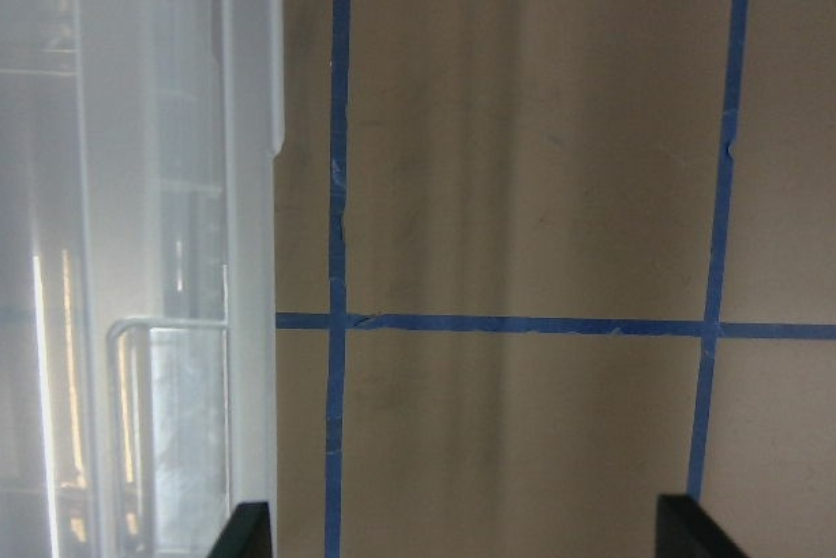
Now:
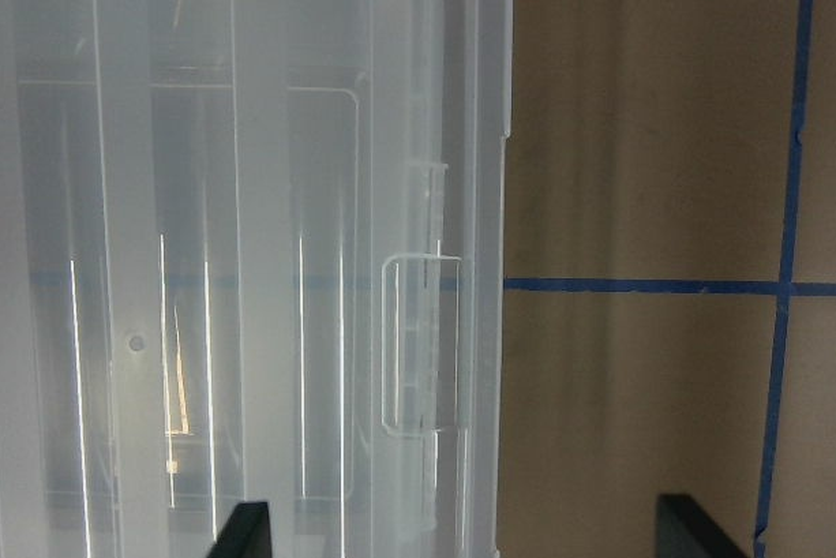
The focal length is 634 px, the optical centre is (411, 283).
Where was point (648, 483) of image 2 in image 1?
[549, 556]
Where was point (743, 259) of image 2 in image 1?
[663, 295]
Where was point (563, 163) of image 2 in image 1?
[448, 176]
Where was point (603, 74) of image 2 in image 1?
[496, 68]
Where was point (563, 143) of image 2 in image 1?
[448, 152]
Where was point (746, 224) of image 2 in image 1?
[667, 253]
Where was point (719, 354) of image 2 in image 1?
[633, 405]
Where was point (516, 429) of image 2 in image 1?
[392, 494]
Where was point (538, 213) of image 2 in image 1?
[417, 236]
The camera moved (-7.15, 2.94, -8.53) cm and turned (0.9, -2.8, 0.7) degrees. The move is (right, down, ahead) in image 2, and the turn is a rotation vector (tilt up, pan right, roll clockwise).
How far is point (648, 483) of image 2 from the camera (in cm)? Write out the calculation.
In image 1: (549, 556)
Lens distortion: small
Corrected for the turn = (549, 556) rotated by (-0.9, 2.8, -0.7) degrees = (586, 569)
Shift in y = 569 - 483 = 86 px
Pixels from centre = 569 - 283 = 286 px
Depth = (focal length × move down - pixels from centre × move ahead) / shift = (634 × 2.94 - 286 × (-8.53)) / 86 = (1863.96 - (-2439.58)) / 86 = 4303.54 / 86 = 50.0 cm
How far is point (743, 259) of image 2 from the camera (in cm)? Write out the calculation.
In image 1: (663, 295)
Lens distortion: small
Corrected for the turn = (663, 295) rotated by (-0.9, 2.8, -0.7) degrees = (700, 302)
Shift in x = 700 - 743 = -43 px
Pixels from centre = 700 - 411 = 289 px
Depth = (focal length × move right - pixels from centre × move ahead) / shift = (634 × (-7.15) - 289 × (-8.53)) / (-43) = (-4533.1 - (-2465.17)) / (-43) = -2067.93 / (-43) = 48.1 cm
